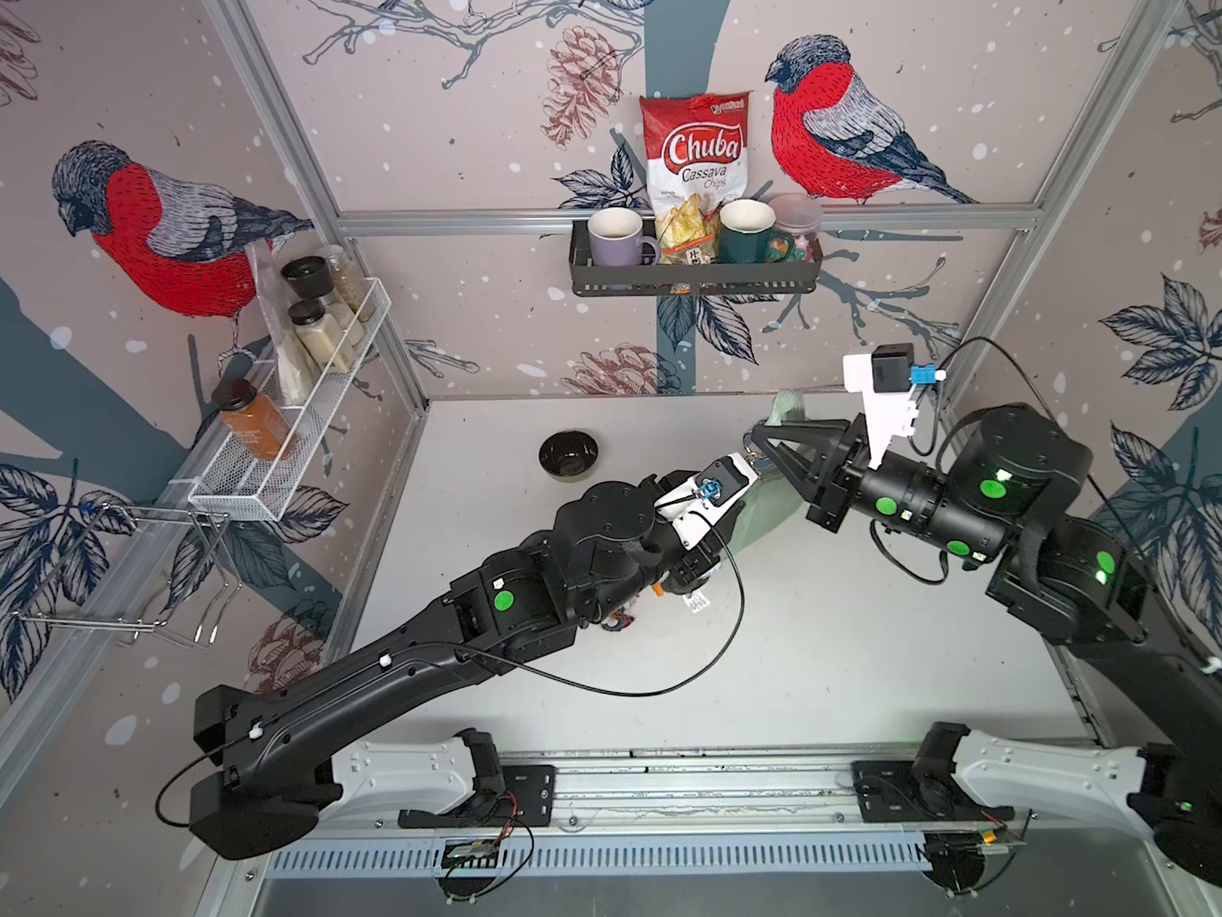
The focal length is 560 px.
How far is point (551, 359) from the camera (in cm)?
121.5
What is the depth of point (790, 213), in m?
0.856
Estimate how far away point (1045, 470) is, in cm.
34.8
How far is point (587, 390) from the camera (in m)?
1.264
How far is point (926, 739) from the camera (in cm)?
69.3
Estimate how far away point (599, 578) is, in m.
0.426
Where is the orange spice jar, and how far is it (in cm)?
(250, 415), 66.3 cm
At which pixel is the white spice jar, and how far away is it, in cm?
(309, 319), 76.0 cm
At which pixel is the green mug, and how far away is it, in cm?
(748, 233), 81.2 cm
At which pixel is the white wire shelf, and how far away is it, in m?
(254, 494), 0.626 m
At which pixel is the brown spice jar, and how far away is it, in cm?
(350, 280), 86.1 cm
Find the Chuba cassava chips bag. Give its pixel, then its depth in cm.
(691, 173), 80.8 cm
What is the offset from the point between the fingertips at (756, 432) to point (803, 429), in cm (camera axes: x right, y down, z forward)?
3.5, -0.2, -2.8
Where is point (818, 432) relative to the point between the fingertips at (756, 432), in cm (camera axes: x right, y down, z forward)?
4.5, 0.0, -3.7
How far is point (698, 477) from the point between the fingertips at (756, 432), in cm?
8.0
